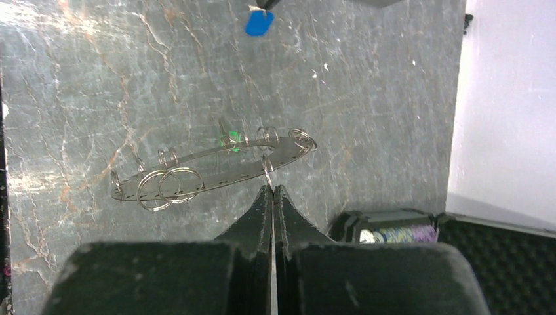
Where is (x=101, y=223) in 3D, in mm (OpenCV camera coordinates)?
(-179, 66, 286)

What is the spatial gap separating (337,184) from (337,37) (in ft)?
0.716

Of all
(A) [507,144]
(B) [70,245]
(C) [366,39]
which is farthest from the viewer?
(A) [507,144]

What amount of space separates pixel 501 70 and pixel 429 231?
0.351 meters

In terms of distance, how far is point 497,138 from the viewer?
55.0 cm

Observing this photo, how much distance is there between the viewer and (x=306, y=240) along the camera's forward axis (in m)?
0.080

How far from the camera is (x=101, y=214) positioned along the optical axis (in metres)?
0.286

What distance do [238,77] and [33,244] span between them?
265 mm

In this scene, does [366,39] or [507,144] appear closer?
[366,39]

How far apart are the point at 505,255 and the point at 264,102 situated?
0.476 m

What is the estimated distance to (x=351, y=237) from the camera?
39.0 cm

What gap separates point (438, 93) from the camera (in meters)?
0.550

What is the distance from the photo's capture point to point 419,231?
45.7 cm

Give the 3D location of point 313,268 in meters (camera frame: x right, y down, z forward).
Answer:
(0.004, 0.013, 0.032)

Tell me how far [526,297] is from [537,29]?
0.459 m

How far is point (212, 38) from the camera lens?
0.323 metres

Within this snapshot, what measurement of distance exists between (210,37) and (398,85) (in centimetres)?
33.3

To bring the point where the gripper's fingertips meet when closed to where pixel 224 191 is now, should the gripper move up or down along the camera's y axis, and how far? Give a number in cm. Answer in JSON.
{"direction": "down", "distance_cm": 2.5}

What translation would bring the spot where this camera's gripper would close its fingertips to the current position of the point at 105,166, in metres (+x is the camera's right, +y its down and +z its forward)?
(-0.170, -0.009, 0.134)

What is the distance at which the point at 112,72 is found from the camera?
278 millimetres

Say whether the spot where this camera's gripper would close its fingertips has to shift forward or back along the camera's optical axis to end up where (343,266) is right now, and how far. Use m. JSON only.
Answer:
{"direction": "back", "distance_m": 0.117}

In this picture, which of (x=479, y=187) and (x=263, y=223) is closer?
(x=263, y=223)

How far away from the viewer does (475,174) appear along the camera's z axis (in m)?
0.583

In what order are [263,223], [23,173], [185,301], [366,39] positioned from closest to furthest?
[185,301] < [263,223] < [23,173] < [366,39]

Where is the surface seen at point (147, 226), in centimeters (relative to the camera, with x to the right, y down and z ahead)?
(-14.1, 7.4, 31.0)

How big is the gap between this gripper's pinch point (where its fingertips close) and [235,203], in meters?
0.219

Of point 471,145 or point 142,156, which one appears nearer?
point 142,156
